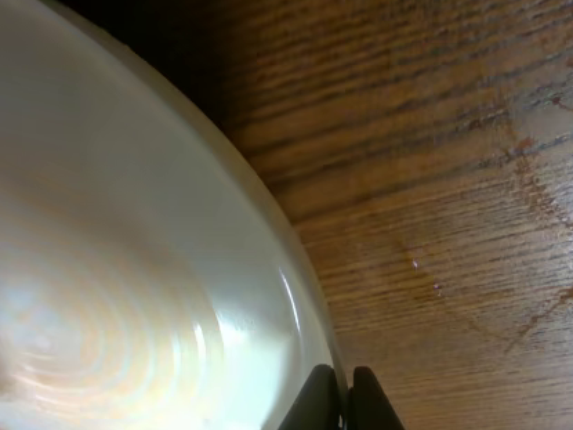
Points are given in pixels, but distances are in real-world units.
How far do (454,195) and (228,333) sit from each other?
83 mm

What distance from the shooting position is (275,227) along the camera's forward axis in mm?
126

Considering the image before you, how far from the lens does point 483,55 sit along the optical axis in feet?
0.299

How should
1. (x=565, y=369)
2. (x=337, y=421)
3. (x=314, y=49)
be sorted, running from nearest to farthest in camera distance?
(x=337, y=421) → (x=314, y=49) → (x=565, y=369)

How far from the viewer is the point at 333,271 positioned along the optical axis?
0.124 m

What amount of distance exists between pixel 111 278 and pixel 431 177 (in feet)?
0.333

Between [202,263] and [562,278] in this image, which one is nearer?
[562,278]

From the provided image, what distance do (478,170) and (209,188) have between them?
0.072 m

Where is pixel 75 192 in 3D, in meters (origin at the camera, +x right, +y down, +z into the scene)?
(-0.059, -0.006, 0.135)

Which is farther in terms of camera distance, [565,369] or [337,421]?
[565,369]

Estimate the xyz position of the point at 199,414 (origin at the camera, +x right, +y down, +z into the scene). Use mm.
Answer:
(-30, 70, 160)

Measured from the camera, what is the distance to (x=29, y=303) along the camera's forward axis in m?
0.156

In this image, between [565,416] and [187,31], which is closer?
[187,31]

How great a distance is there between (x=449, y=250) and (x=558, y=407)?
69mm

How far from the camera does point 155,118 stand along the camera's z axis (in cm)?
12.2

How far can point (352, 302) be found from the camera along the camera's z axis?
0.420 feet

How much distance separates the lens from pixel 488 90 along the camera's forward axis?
9.4 centimetres

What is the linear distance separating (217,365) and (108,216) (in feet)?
0.192

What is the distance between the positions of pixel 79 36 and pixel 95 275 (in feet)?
0.229

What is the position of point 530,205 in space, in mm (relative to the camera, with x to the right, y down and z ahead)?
(60, -2, 103)

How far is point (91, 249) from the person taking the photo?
0.467ft

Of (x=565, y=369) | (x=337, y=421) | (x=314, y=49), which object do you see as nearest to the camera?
(x=337, y=421)

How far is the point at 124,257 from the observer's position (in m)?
0.141
